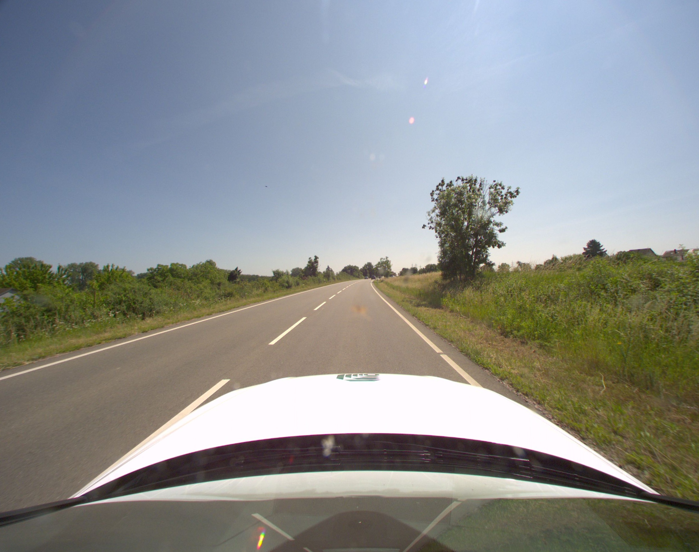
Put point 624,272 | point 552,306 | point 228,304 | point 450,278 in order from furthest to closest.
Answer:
point 450,278
point 228,304
point 624,272
point 552,306

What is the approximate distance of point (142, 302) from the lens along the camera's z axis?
11.4 metres

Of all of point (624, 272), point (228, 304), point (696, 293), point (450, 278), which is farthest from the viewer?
point (450, 278)

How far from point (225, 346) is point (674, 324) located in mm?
8366

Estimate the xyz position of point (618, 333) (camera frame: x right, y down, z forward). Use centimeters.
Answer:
(430, 94, 425)

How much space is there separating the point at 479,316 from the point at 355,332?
16.0 ft

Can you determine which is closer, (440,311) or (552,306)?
(552,306)

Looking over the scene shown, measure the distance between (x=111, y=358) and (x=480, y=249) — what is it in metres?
17.9

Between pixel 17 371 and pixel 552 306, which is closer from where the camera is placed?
pixel 17 371

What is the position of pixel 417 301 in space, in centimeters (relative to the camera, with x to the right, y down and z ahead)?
(371, 157, 1543)

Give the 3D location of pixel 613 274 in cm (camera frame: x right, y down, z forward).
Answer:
(752, 0, 758)

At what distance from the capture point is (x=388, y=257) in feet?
208

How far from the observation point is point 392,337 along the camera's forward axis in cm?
645

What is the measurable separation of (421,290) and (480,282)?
656 centimetres

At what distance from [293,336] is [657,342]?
6832 millimetres

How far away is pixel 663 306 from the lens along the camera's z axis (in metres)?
5.13

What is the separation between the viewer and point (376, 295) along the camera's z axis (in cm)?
1992

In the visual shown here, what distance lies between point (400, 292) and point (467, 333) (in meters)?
16.7

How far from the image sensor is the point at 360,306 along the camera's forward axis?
43.3 ft

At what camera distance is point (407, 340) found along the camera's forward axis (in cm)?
605

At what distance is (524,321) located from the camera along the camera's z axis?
7.00 m

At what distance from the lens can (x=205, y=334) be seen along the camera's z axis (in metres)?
6.96
